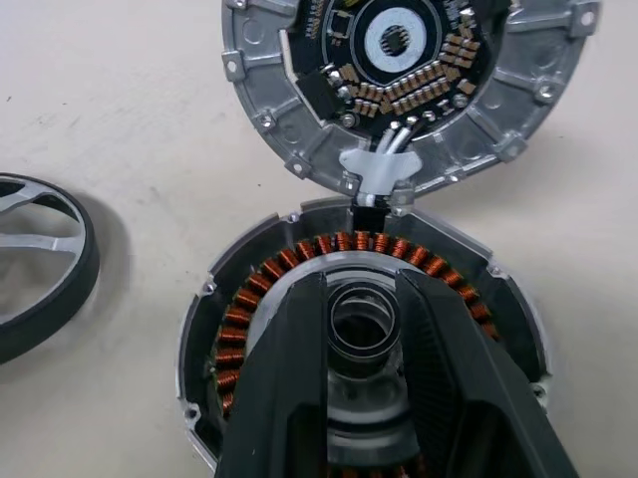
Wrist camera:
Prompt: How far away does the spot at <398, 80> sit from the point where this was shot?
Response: Roughly 4.4 inches from the viewpoint.

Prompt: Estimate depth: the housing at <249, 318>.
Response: 4.4 inches.

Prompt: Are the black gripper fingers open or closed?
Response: Open

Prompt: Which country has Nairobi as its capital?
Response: Kenya

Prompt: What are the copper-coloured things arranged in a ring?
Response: Wire coils

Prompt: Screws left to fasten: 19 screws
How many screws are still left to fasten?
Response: There are 19 screws left to fasten.

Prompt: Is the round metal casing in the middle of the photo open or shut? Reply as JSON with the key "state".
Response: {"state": "open"}

